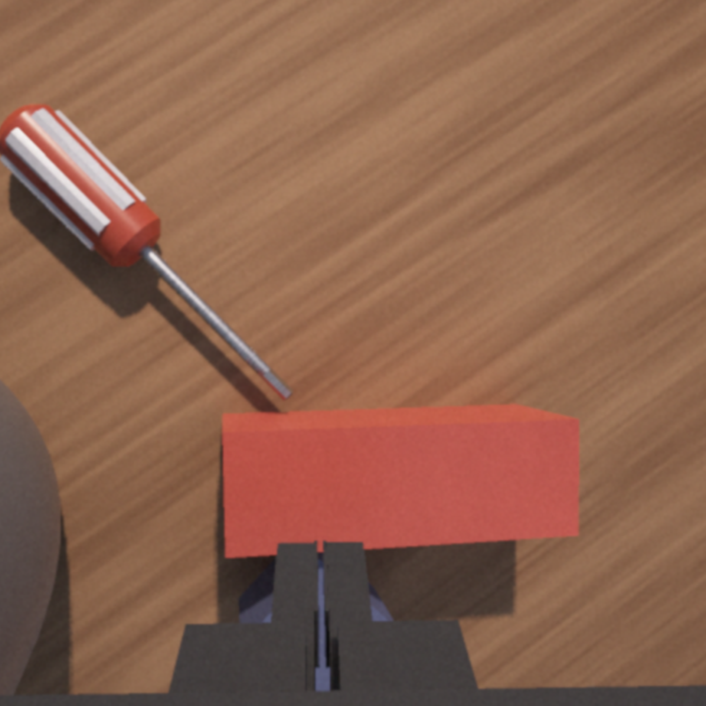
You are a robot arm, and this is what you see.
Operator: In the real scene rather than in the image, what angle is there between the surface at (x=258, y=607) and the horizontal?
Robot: 90°.
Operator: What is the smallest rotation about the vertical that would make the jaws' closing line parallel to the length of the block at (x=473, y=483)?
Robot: 0°.
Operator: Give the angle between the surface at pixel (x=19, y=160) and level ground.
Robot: 52°.
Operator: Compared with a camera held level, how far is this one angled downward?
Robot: 78°.
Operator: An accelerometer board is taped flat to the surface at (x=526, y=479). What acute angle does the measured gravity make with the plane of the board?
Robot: 90°.
